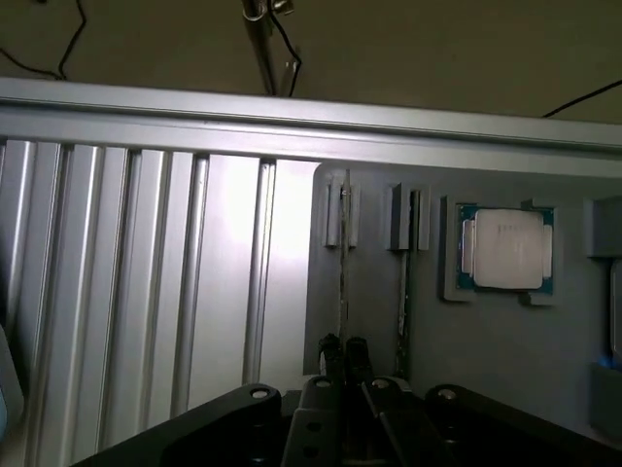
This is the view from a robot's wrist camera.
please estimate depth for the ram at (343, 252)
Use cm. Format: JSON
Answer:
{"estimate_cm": 19.9}
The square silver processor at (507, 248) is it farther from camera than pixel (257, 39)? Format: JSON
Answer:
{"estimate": false}
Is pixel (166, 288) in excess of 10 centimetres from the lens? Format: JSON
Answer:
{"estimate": true}
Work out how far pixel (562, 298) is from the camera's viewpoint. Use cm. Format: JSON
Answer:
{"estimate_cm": 21.2}
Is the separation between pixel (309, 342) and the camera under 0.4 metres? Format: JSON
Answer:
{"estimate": true}
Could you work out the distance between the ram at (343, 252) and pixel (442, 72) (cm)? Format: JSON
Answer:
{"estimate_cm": 111.2}
